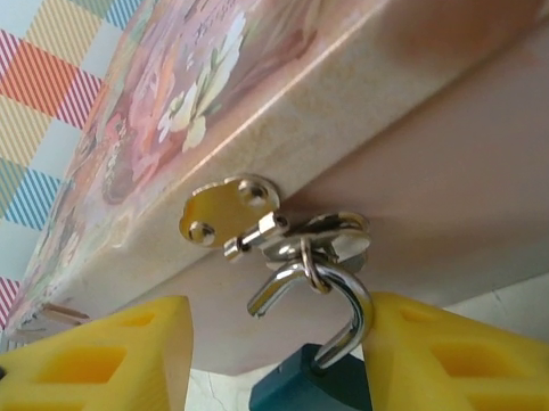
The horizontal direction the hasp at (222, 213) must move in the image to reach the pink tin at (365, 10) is right.
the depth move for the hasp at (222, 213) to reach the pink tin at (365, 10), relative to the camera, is closer
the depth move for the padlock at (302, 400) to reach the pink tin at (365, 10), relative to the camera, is closer
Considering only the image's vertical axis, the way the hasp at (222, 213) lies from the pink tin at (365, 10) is down.
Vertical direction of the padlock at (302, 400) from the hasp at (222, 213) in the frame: down
